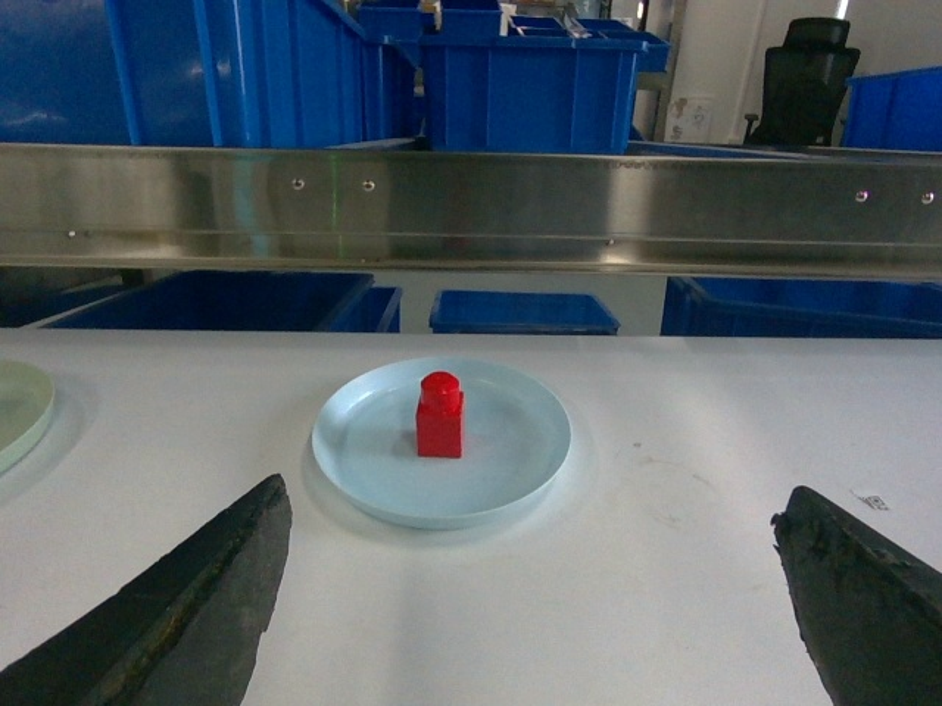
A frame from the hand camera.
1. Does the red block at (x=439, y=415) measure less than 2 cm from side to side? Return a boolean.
False
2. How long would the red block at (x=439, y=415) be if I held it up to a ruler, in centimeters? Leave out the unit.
6
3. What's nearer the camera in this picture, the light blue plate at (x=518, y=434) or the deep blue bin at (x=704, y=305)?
light blue plate
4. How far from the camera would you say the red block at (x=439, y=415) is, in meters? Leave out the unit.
0.39
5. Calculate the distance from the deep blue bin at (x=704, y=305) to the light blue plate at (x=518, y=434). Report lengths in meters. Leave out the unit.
0.50
